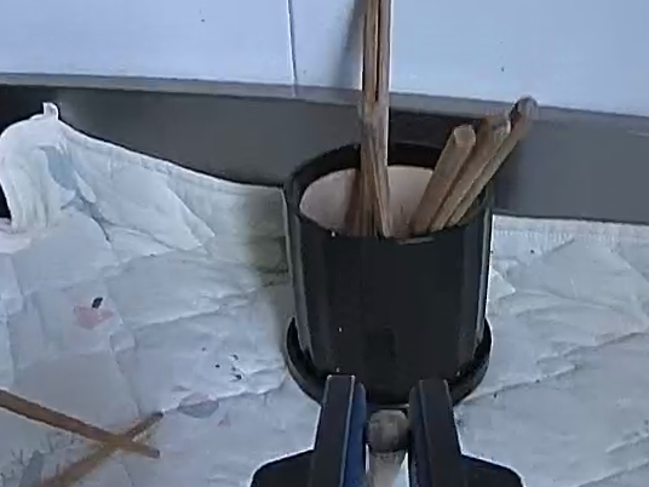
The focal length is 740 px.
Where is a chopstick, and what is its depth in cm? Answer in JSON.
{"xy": [69, 476], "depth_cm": 33.0}
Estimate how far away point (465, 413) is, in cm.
37.3
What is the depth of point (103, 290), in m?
0.47
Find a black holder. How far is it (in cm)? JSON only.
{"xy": [385, 313], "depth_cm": 34.4}
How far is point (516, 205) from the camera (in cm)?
45.0
